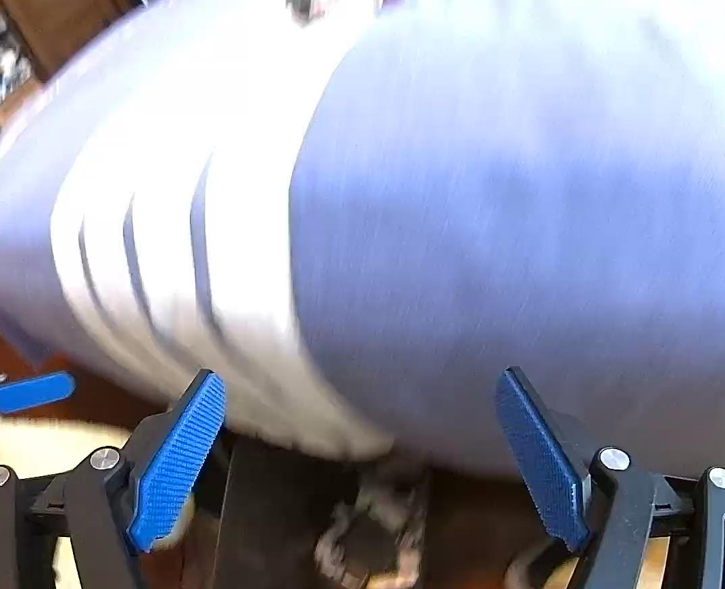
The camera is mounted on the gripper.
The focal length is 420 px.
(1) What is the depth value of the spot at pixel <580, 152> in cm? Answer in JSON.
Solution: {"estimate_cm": 12.8}
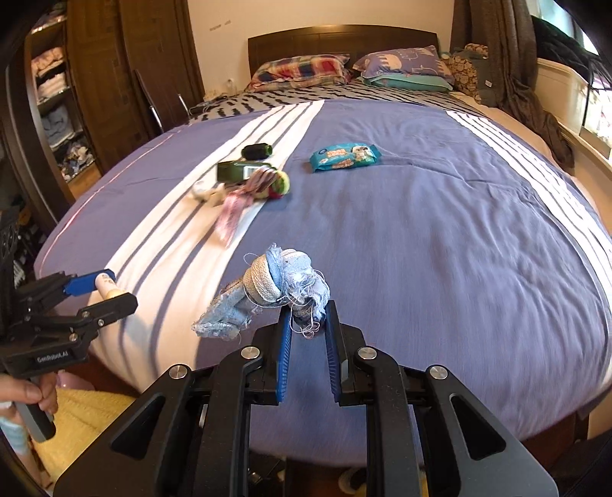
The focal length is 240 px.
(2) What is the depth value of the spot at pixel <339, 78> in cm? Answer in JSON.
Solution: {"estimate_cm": 112.7}
